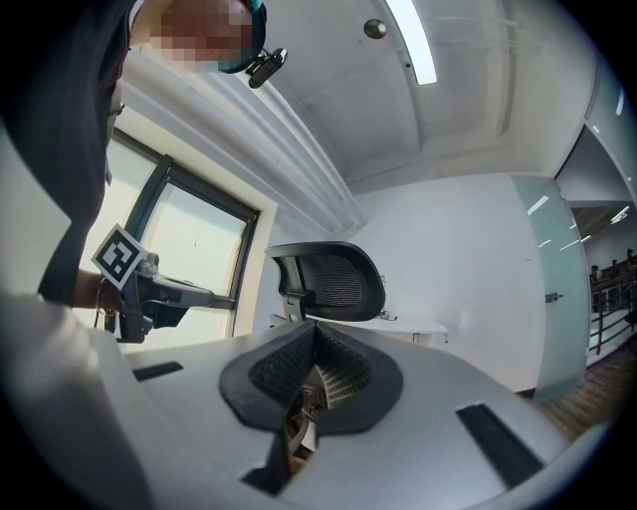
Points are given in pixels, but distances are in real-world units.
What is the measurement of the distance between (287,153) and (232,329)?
1.431 meters

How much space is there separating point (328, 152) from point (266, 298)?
2.124 m

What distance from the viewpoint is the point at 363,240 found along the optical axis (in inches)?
69.69

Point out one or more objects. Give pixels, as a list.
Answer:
- window (190,250)

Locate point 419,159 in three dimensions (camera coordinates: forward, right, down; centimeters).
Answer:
(175.5, 146.5, -135.1)

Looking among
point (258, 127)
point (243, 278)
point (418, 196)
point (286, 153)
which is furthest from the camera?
point (418, 196)

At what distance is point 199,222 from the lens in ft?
3.259

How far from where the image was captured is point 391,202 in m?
1.706

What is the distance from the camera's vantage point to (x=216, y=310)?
3.378 ft

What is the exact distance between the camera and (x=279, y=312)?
1.216m

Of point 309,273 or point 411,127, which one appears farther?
point 411,127

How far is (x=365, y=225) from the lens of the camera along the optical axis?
5.969 ft

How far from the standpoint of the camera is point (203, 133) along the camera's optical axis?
715 mm

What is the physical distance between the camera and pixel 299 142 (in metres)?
0.962

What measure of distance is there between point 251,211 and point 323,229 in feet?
3.199

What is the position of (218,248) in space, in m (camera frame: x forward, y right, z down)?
(1.116, -0.842, -0.030)

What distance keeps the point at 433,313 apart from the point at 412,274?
42.2 centimetres

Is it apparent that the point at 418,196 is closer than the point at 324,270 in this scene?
No
